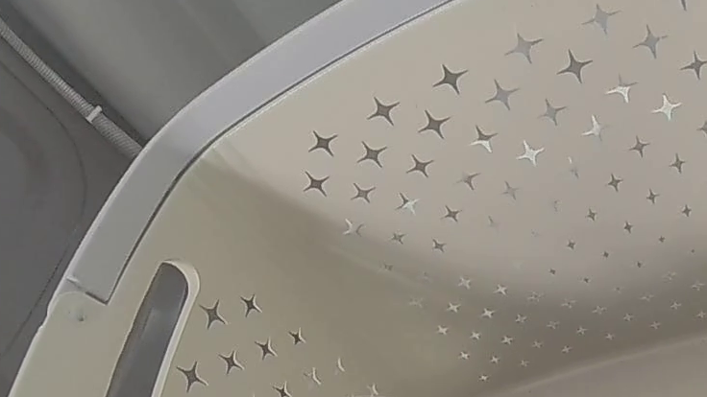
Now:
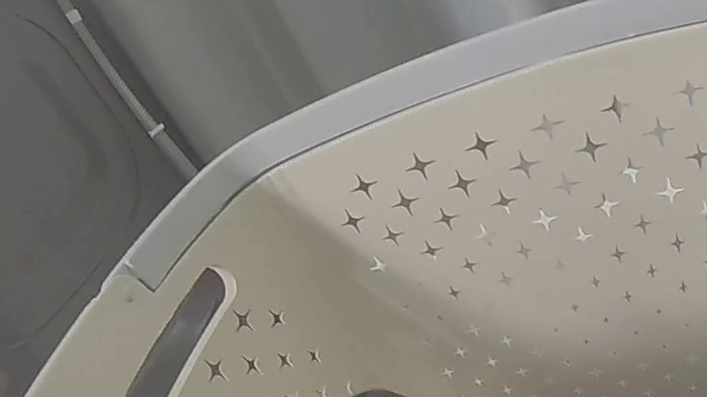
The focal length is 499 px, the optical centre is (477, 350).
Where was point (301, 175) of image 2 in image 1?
[250, 142]
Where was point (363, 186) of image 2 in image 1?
[322, 143]
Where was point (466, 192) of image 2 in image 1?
[439, 133]
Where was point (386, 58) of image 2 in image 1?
[328, 2]
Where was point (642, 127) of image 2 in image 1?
[631, 37]
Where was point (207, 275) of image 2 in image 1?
[165, 271]
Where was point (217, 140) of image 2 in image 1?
[157, 116]
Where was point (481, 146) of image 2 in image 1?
[451, 79]
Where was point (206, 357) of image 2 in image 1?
[178, 364]
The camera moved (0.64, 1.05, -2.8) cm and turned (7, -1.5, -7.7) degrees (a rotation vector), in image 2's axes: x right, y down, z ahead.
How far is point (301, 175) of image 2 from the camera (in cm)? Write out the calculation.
Same point in image 1: (250, 142)
Lens distortion: too large to triangulate
Estimated depth ≈ 29.7 cm
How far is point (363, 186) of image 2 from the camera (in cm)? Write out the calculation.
Same point in image 1: (322, 143)
Lens distortion: too large to triangulate
Estimated depth ≈ 30.2 cm
